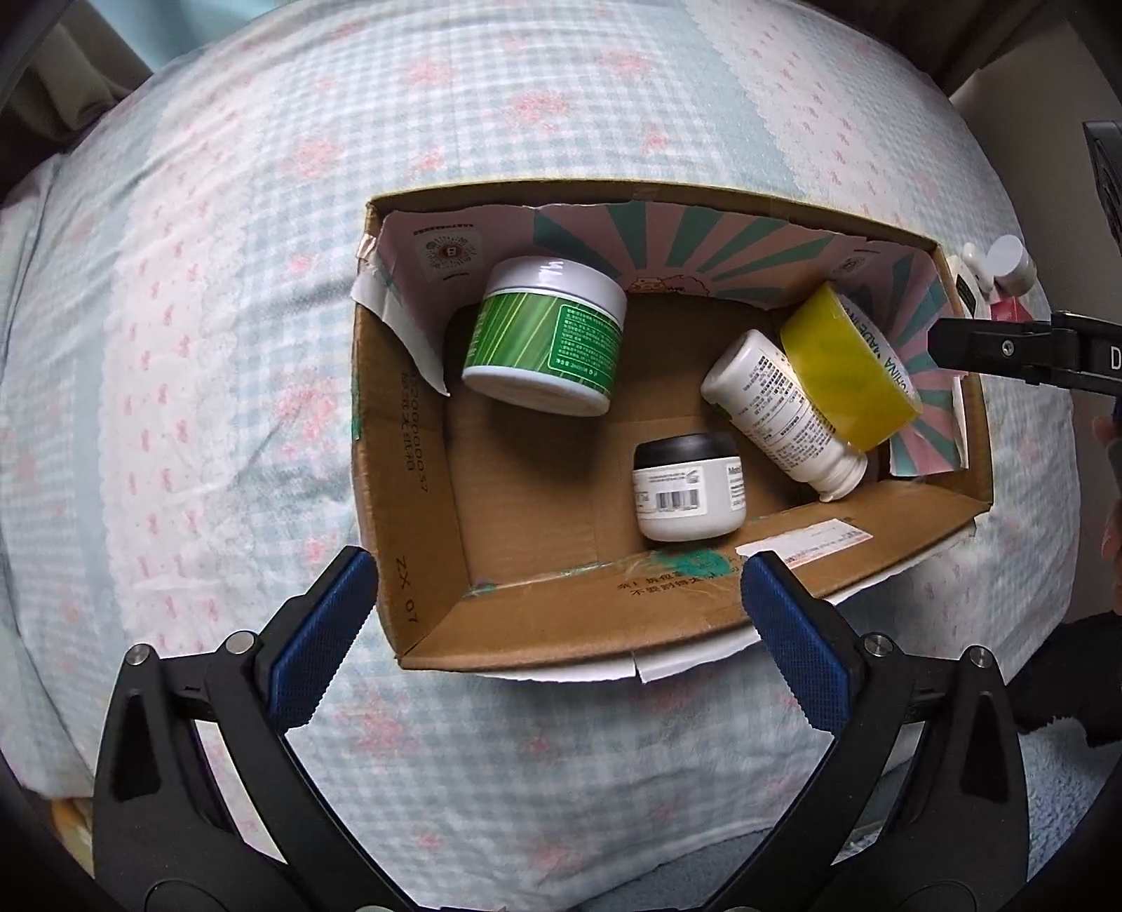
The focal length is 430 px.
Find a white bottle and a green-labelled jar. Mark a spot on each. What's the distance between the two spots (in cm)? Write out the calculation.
White bottle: at (779, 414), depth ≈ 18.4 cm
Green-labelled jar: at (544, 337), depth ≈ 15.0 cm
Offset across the image ≈ 11.1 cm
Depth offset = 18.4 − 15.0 = 3.4 cm
Distance = √(offset across the image² + depth offset²) = √(11.1² + 3.4²) = 11.6 cm
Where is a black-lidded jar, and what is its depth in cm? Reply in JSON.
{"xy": [688, 488], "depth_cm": 17.1}
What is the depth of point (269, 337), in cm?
18.7
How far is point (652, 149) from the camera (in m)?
0.210
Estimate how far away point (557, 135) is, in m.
0.206
